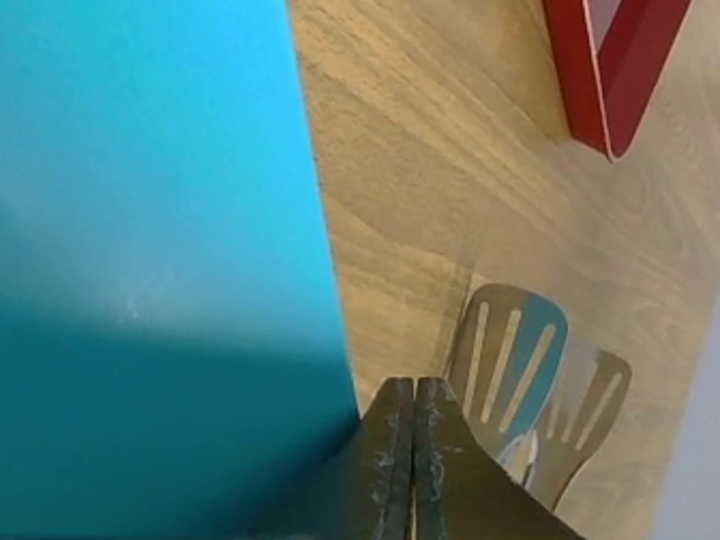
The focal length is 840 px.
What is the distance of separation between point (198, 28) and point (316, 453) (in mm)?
59

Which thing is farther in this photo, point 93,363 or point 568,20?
point 568,20

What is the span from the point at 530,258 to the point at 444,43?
0.140 m

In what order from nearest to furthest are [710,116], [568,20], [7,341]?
[7,341]
[568,20]
[710,116]

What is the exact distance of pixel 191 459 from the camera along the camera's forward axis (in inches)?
3.96

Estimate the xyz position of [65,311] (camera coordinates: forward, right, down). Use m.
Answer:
(0.084, -0.029, 0.004)

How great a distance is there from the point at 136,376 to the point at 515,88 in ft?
0.839

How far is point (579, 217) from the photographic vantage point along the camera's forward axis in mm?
422

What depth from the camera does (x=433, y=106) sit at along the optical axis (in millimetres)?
269

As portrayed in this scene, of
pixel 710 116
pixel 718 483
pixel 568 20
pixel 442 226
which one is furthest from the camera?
pixel 718 483

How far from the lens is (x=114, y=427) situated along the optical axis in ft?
0.302

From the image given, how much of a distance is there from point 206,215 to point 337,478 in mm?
34

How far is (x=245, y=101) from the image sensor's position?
0.310 ft

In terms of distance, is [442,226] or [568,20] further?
[568,20]

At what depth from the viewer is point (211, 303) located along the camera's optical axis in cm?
9.7

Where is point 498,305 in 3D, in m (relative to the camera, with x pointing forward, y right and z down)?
(0.333, 0.056, 0.014)

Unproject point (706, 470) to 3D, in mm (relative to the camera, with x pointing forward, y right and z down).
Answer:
(951, 408, 236)

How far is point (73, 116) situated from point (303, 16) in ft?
0.441

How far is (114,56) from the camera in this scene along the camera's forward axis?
8.1cm

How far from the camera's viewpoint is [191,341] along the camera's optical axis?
0.315ft

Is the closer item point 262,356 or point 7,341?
point 7,341

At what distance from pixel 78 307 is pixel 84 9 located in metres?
0.028

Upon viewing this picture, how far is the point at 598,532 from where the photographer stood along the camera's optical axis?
0.668 metres
